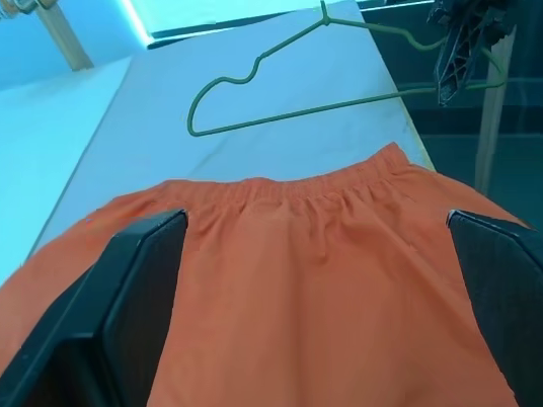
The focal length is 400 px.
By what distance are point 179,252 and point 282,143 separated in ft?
1.059

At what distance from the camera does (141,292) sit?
0.074 meters

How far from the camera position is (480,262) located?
0.297 ft

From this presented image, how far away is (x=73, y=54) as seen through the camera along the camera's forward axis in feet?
2.447

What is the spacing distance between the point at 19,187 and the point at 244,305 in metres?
0.390

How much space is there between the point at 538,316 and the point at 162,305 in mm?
73

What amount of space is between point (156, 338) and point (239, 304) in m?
0.180

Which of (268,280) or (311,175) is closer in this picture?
(268,280)

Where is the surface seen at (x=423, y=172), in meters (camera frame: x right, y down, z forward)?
(0.115, -0.024, 0.299)

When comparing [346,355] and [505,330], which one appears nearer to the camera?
[505,330]

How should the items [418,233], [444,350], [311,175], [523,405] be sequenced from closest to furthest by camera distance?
[523,405] → [444,350] → [418,233] → [311,175]

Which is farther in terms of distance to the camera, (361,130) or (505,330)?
(361,130)

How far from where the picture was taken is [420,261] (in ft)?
0.807

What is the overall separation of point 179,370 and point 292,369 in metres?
0.074

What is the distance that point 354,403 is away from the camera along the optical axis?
207 mm

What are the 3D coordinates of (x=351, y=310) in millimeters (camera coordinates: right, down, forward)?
(49, 66, 246)

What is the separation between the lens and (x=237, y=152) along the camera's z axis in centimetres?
42.2

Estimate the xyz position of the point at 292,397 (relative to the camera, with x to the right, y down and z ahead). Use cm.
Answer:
(1.1, 10.4, 21.2)

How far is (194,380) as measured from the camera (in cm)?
23.9

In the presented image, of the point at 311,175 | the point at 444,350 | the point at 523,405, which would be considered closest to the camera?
the point at 523,405

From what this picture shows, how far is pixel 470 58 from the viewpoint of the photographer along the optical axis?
1.055 feet

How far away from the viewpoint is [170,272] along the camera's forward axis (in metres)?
0.093

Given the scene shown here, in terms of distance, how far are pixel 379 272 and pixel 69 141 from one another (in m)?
0.471
